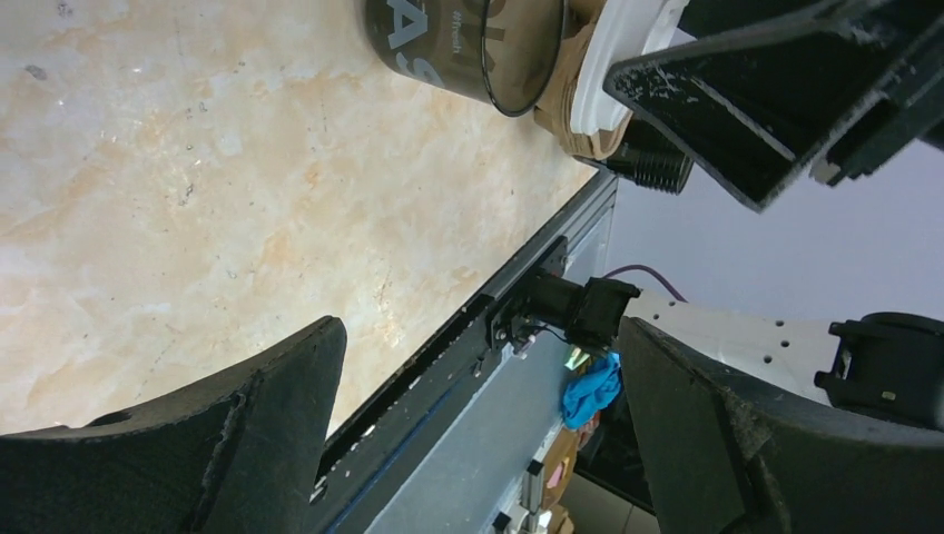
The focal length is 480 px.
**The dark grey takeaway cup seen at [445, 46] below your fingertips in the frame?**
no

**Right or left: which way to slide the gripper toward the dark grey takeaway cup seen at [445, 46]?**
left

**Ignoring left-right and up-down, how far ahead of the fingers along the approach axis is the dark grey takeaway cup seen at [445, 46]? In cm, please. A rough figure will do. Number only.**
16

